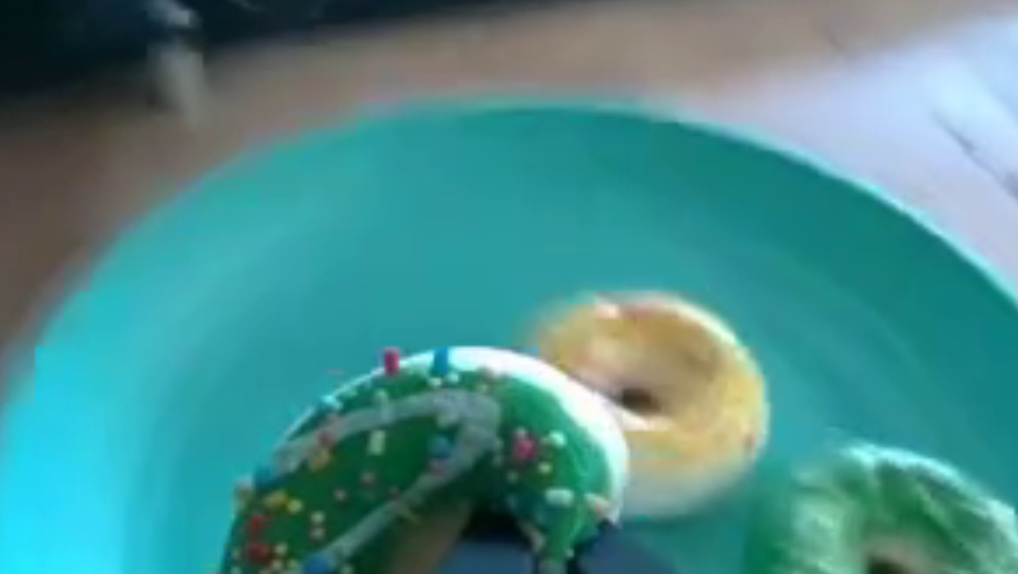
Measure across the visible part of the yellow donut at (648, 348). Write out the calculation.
Actual size ~ 4.4 cm
Edges: (613, 298), (720, 491)
Size in the image = sqrt((720 - 613)**2 + (491 - 298)**2) = 221 px
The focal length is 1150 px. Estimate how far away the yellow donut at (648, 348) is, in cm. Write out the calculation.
Distance = focal length * actual size / size in the image = 1150 * 4.4 / 221 = 22.9 cm
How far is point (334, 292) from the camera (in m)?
0.246
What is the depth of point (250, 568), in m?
0.106
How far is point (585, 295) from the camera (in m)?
0.250
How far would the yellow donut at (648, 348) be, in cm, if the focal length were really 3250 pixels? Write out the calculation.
Distance = focal length * actual size / size in the image = 3250 * 4.4 / 221 = 64.7 cm
